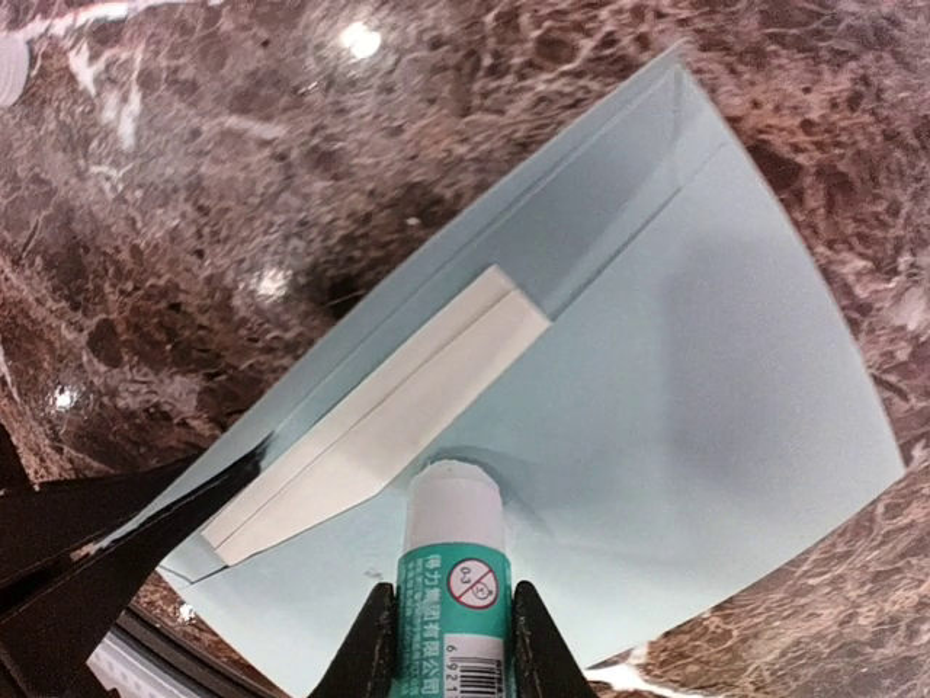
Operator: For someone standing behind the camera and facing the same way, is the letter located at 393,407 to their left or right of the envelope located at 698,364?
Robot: left
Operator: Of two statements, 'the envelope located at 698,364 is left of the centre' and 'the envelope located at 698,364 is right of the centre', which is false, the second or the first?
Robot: the first
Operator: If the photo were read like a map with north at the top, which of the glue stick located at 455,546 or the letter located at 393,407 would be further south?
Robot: the glue stick
